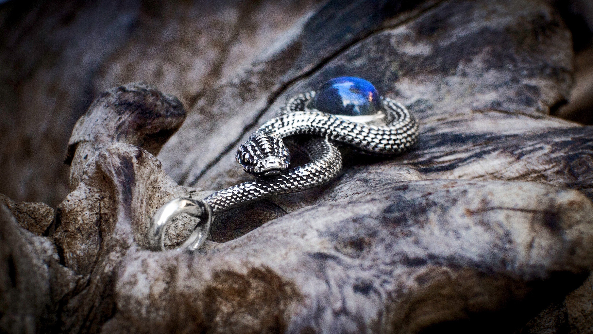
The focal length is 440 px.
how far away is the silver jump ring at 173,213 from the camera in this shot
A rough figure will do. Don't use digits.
fifty millimetres
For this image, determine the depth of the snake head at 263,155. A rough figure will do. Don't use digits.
fifty-eight millimetres
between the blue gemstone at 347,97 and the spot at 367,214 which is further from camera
the blue gemstone at 347,97
